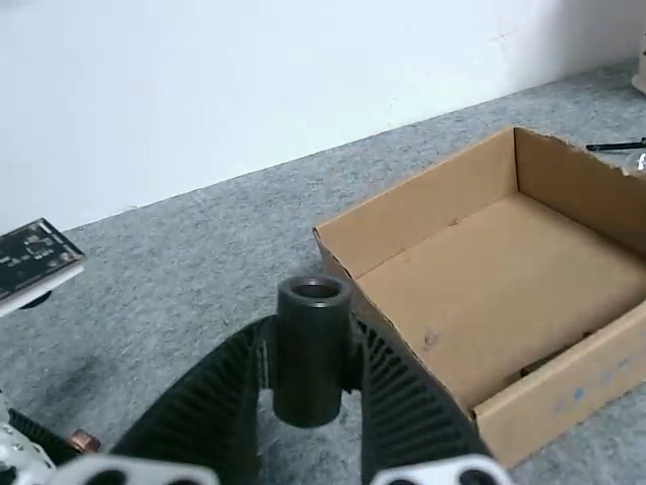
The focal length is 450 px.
point (203, 344) camera distance: 0.286 m
point (51, 394) depth estimate: 0.292 m
sensor-to-point (457, 444) distance: 0.083 m
